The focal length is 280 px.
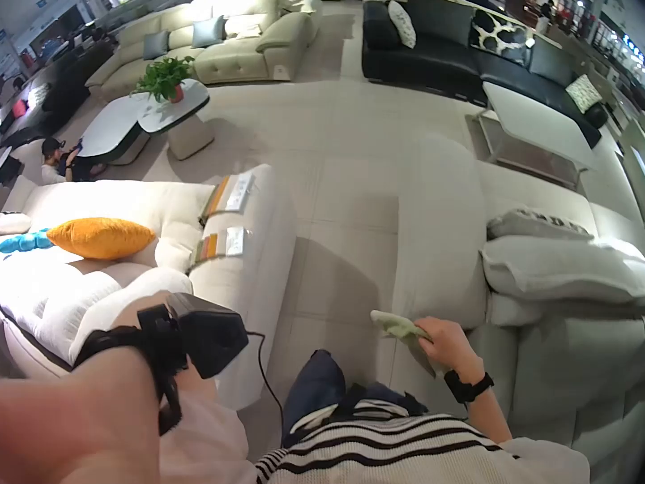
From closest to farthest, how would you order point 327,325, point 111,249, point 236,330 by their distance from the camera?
point 236,330 < point 111,249 < point 327,325

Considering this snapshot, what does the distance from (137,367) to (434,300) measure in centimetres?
97.0

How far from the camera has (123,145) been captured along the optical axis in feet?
5.65

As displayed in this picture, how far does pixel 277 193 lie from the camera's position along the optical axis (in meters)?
1.18

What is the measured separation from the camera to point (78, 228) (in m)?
0.77

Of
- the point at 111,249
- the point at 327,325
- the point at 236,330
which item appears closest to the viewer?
the point at 236,330

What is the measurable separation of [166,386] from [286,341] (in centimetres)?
136.5

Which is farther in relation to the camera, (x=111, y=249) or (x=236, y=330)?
(x=111, y=249)

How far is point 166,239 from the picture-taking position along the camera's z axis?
1141mm

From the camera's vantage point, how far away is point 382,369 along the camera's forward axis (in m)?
1.34

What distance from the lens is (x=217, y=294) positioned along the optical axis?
0.93 metres

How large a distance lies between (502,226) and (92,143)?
9.551ft

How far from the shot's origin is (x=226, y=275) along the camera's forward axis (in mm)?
941

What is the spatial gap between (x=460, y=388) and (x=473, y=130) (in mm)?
2245

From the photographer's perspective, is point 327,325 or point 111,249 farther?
point 327,325

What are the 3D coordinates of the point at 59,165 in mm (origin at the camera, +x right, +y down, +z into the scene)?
(-2625, -792, 1741)

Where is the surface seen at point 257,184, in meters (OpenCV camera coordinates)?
(-0.268, -0.239, 1.101)

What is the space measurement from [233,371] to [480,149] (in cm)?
231.2

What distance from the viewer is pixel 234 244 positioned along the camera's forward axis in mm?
961

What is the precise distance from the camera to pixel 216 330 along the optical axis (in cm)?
11.4

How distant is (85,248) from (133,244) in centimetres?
23.3

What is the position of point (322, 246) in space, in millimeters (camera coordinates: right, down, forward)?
(1, 23, 1551)
